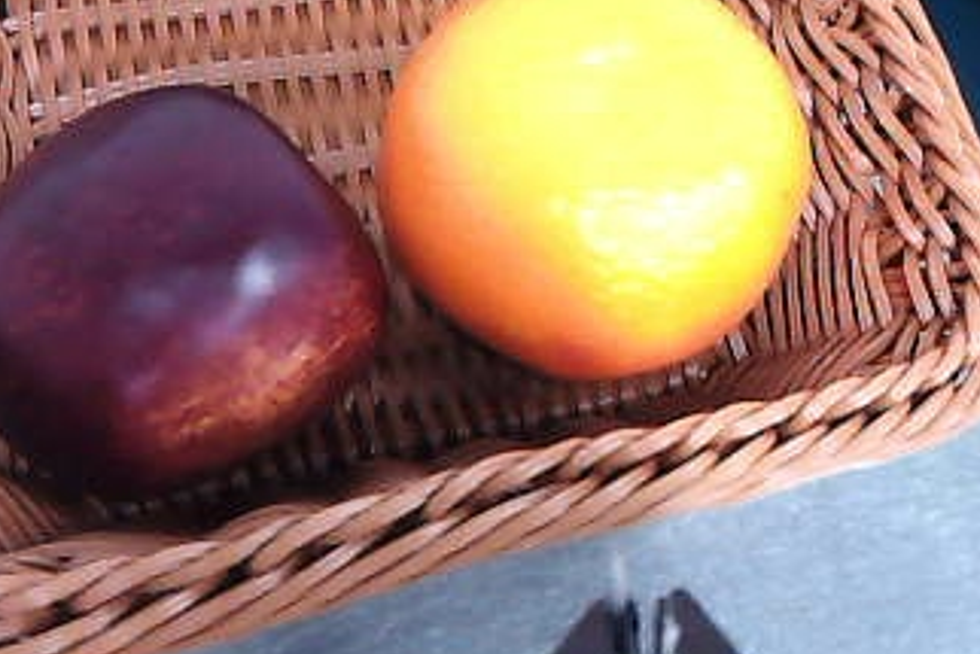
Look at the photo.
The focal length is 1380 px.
Could a parallel gripper set to 13 cm close around the orange @ (x=595, y=138)? yes
How far is the orange @ (x=595, y=138) from me, looking through this camera in centimetres? 22.8 cm
